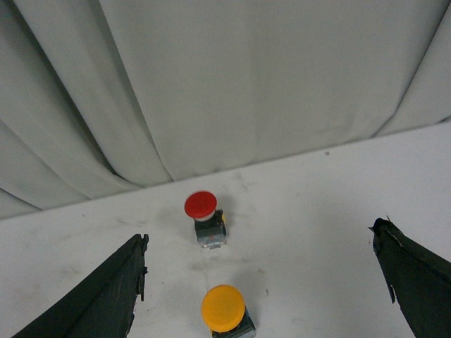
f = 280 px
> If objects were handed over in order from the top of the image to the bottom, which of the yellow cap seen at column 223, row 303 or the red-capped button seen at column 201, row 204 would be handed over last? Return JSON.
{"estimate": "the yellow cap"}
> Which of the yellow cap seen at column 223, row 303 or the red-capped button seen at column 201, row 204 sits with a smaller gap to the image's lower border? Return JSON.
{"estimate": "the yellow cap"}
